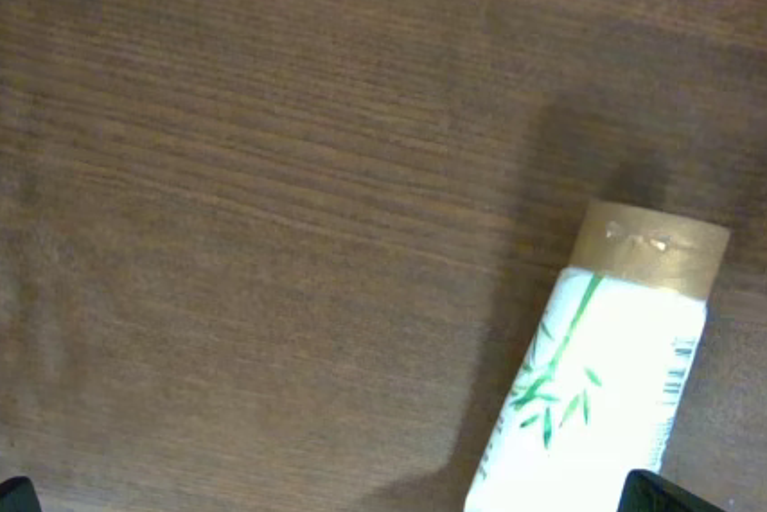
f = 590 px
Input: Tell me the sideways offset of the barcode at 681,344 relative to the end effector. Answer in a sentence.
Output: Measured sideways from the fingers, the position of the barcode at 681,344 is 11.9 cm to the right.
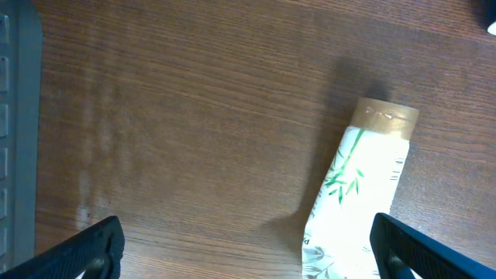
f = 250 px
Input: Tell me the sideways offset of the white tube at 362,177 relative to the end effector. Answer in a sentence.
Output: Measured sideways from the fingers, the position of the white tube at 362,177 is 9.5 cm to the right.
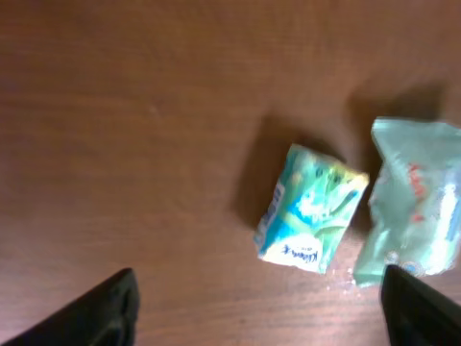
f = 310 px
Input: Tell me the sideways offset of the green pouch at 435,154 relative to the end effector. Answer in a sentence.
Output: Measured sideways from the fingers, the position of the green pouch at 435,154 is 10.3 cm to the right.
